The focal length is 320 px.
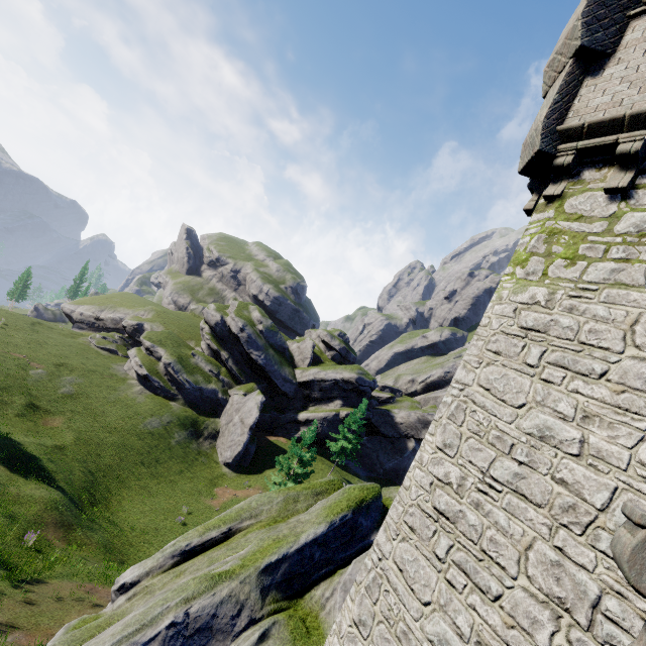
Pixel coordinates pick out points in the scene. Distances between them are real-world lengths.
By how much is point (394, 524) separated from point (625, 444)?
4033 mm

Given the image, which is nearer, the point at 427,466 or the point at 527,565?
the point at 527,565

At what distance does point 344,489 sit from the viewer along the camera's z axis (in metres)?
10.4

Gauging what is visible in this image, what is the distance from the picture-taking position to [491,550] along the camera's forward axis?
4.99m

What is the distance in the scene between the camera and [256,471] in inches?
1505

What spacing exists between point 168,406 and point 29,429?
44.8ft

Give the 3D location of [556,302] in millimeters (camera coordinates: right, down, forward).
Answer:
(4078, -361, 5637)

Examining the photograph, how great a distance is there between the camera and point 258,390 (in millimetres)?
43062

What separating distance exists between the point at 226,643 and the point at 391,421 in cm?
4441

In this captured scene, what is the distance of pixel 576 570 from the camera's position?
4.25 meters

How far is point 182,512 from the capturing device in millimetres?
28672

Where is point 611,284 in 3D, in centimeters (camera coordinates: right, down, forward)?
(460, -62, 516)

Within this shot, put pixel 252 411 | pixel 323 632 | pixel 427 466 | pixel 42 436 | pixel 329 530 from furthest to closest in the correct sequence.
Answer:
pixel 252 411 > pixel 42 436 > pixel 329 530 > pixel 323 632 > pixel 427 466

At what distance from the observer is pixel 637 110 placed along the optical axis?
5441mm

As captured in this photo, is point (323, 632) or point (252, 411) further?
point (252, 411)

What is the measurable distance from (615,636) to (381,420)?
47.2 meters

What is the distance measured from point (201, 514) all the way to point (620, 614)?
3246 centimetres

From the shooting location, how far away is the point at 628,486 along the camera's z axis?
165 inches

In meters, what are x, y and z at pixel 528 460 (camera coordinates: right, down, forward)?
(3.23, 2.16, 5.07)

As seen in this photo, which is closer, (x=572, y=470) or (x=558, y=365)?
(x=572, y=470)

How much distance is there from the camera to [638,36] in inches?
235

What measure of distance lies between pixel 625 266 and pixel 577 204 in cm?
159

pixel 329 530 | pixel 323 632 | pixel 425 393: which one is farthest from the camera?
pixel 425 393
